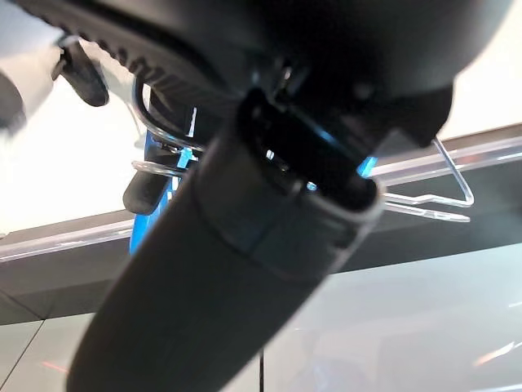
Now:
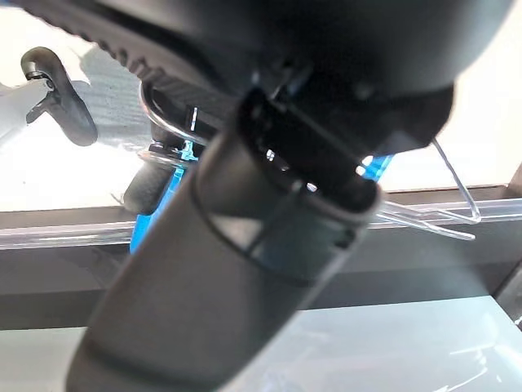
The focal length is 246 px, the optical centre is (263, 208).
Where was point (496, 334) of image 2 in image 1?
out of view
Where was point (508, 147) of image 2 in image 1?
out of view
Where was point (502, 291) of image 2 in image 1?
out of view
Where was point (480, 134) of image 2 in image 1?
[501, 62]
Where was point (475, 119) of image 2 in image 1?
[491, 47]
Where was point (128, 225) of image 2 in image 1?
hidden
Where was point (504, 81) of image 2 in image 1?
out of view
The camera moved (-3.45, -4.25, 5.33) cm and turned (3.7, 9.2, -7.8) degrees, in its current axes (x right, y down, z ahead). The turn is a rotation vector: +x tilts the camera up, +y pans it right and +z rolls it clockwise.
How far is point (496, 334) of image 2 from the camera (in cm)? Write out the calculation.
Same point in image 1: out of view, so can't triangulate
Depth by eye ≈ 61.4 cm
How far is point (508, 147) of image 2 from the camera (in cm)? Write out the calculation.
Same point in image 1: out of view, so can't triangulate
Depth by eye ≈ 55.6 cm
